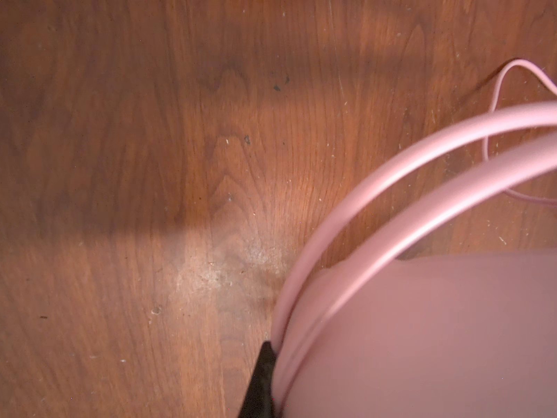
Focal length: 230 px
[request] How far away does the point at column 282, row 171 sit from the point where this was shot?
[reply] about 15.9 centimeters
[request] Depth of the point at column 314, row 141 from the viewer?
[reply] about 16.2 centimeters
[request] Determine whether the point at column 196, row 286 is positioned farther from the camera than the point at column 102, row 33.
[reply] yes
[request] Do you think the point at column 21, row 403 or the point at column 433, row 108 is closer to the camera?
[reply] the point at column 21, row 403
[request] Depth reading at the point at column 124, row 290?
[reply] about 14.2 centimeters
